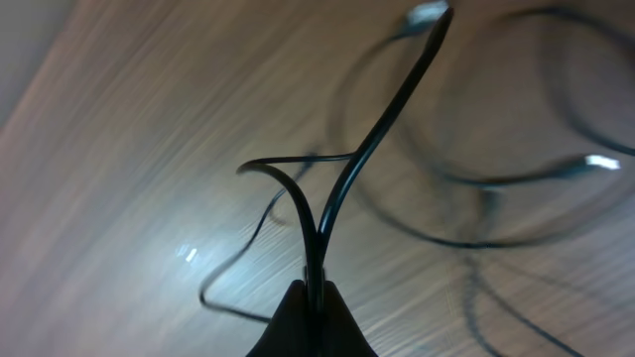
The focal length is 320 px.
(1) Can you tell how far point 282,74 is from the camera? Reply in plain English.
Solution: Point 282,74 lies at roughly 31.1 cm from the camera.
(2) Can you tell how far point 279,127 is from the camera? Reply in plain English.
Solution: Point 279,127 lies at roughly 31.6 cm from the camera.
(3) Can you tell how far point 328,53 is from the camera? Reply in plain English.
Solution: Point 328,53 lies at roughly 29.4 cm from the camera.
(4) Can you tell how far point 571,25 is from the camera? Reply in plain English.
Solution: Point 571,25 lies at roughly 23.3 cm from the camera.
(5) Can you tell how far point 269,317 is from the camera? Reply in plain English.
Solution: Point 269,317 lies at roughly 33.5 cm from the camera.
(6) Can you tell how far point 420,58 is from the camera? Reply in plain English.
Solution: Point 420,58 lies at roughly 26.9 cm from the camera.
